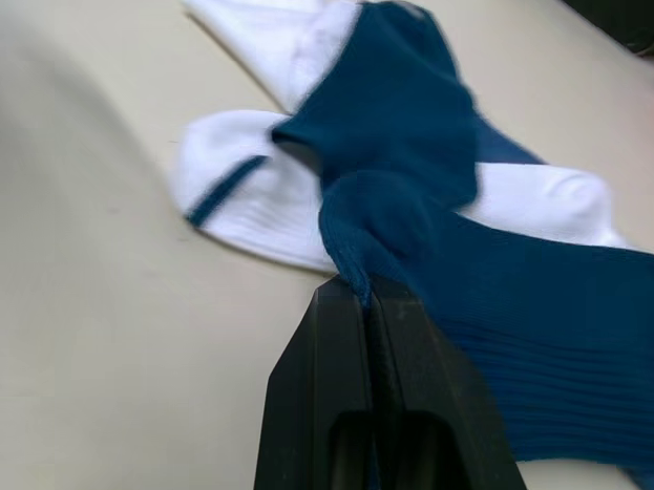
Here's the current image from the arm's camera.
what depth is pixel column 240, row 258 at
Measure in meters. 0.154 m
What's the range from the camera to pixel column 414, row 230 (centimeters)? 13.9 cm
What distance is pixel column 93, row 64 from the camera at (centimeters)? 19.5 cm
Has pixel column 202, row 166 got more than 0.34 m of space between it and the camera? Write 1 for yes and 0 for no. 0
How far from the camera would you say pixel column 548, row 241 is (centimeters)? 17.4 cm
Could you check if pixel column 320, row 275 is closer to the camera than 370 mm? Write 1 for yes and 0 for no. 1
